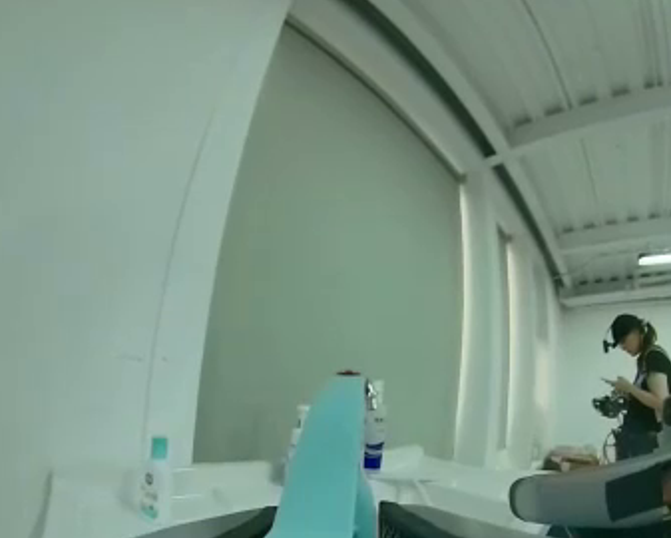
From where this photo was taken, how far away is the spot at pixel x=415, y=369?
1.3 metres
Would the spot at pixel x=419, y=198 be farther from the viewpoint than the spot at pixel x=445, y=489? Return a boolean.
True
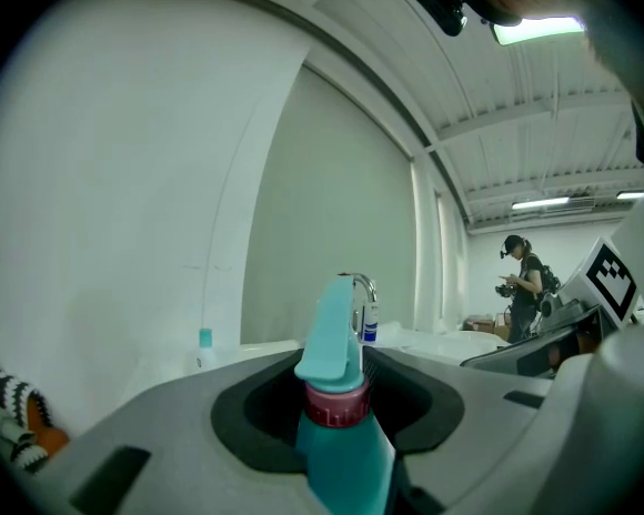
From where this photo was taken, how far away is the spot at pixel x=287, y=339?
0.7 metres
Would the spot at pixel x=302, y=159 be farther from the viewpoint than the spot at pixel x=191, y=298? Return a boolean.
True
